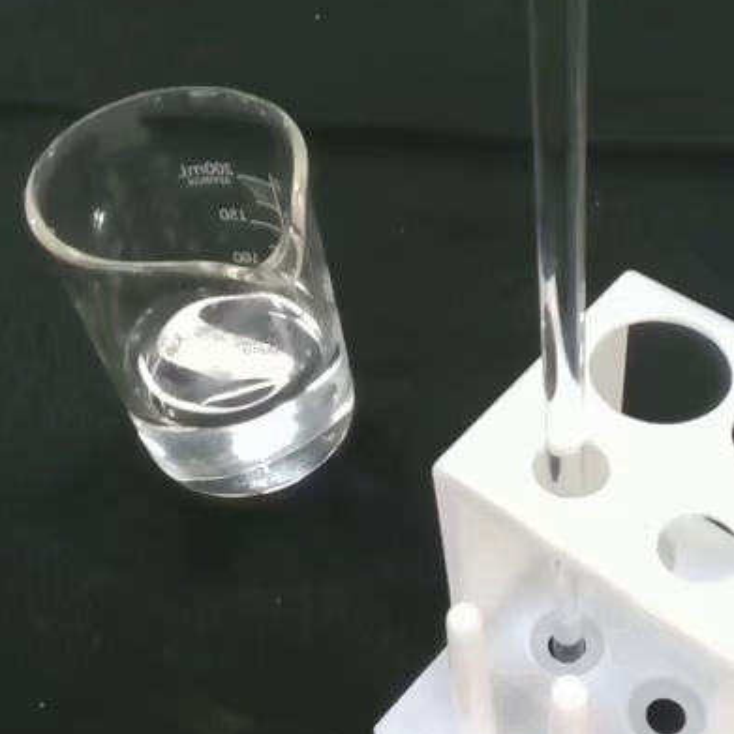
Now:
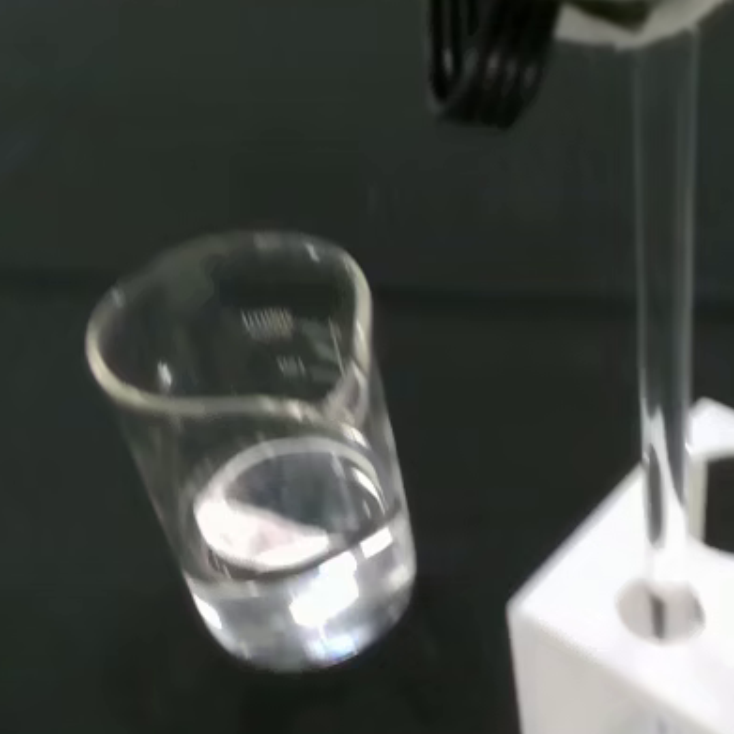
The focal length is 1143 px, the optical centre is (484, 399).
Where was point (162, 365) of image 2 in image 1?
[98, 213]
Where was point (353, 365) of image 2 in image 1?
[291, 228]
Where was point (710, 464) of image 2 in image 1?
[630, 327]
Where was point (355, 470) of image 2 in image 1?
[296, 321]
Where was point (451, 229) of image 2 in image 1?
[396, 59]
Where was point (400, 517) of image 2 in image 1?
[340, 361]
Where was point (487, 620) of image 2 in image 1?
[418, 458]
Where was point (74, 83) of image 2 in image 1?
out of view
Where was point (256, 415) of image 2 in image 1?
[196, 276]
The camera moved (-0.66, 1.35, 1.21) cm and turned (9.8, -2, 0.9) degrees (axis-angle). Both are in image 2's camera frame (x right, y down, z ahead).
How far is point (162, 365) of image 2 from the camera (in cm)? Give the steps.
In image 1: (98, 213)
Lens distortion: small
With the camera's turn undone = (98, 213) rotated by (-9.8, 2, -0.9) degrees = (145, 417)
Disparity in y = 417 - 365 = 52 px
Pixels from centre = 417 - 399 = 18 px
Depth = (focal length × move down - pixels from centre × move ahead) / disparity = (1143 × 1.35 - 18 × 1.21) / 52 = (1543.05 - 21.78) / 52 = 1521.27 / 52 = 29.3 cm
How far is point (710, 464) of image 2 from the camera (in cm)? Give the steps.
In image 1: (630, 327)
Lens distortion: small
With the camera's turn undone = (630, 327) rotated by (-9.8, 2, -0.9) degrees = (672, 521)
Disparity in y = 521 - 464 = 57 px
Pixels from centre = 521 - 399 = 122 px
Depth = (focal length × move down - pixels from centre × move ahead) / disparity = (1143 × 1.35 - 122 × 1.21) / 57 = (1543.05 - 147.62) / 57 = 1395.43 / 57 = 24.5 cm
